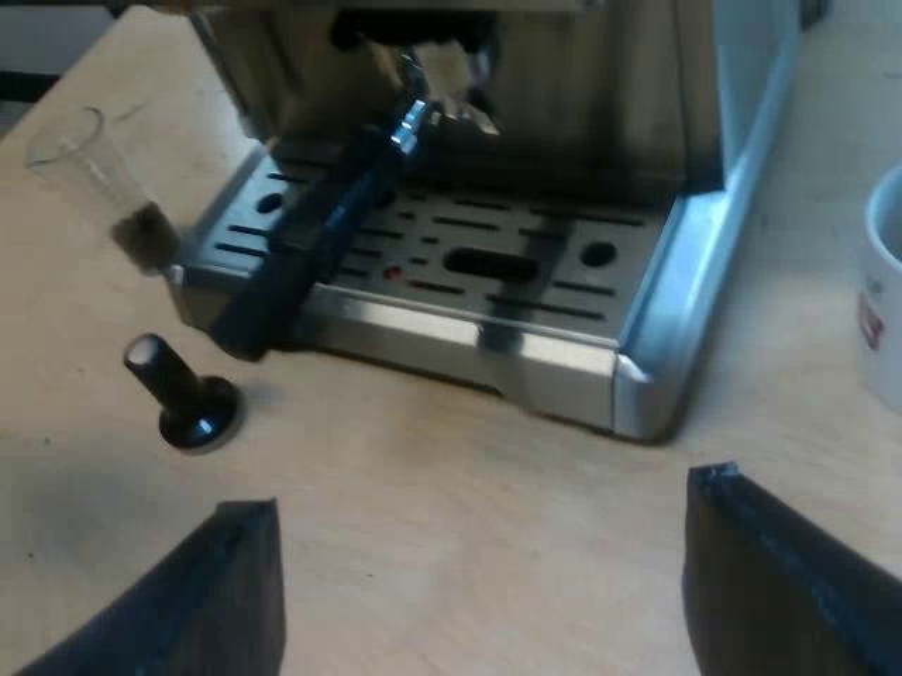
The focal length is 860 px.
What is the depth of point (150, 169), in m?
0.706
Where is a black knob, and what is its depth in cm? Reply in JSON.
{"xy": [183, 395], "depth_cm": 49.2}
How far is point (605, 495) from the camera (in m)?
0.426
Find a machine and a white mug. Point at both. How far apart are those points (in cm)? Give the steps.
Machine: at (422, 338), depth ≈ 45.6 cm
White mug: at (881, 296), depth ≈ 37.0 cm
Gap across the image ≈ 20.1 cm
Depth gap = 45.6 - 37.0 = 8.6 cm
Distance = √(gap across the image² + depth gap²) = √(20.1² + 8.6²) = 21.9 cm
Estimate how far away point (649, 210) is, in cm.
45.5
